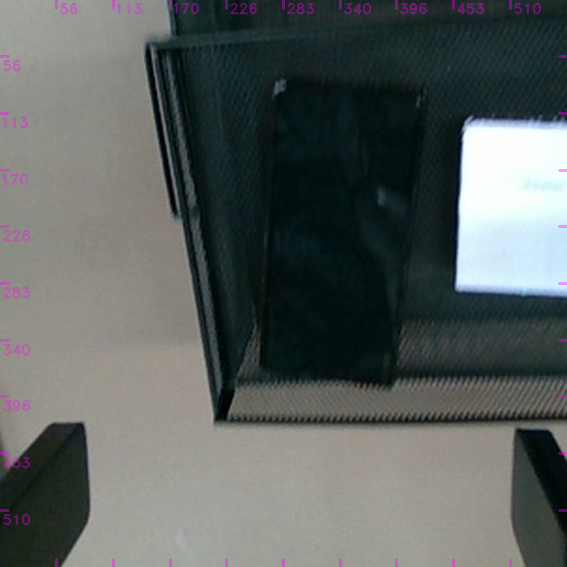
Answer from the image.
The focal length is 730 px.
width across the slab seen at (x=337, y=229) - 0.068 m.
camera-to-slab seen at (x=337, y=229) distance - 0.355 m.
